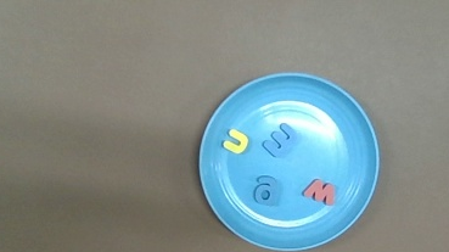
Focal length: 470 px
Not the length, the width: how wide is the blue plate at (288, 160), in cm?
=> 19.6 centimeters.
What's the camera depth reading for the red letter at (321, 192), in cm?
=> 53.9 centimeters.
